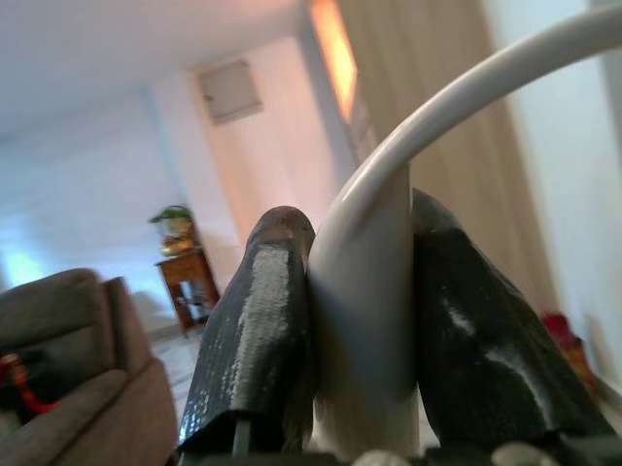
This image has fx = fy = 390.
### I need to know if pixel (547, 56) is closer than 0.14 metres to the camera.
Yes.

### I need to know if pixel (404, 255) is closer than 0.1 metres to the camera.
Yes.

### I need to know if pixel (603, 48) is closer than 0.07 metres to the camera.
No.

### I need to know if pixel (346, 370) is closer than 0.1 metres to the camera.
Yes.

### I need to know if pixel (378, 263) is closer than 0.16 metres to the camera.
Yes.

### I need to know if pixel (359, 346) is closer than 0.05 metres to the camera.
No.

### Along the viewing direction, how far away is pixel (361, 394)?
0.071 metres.

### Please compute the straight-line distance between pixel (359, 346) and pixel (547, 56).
0.080 metres.

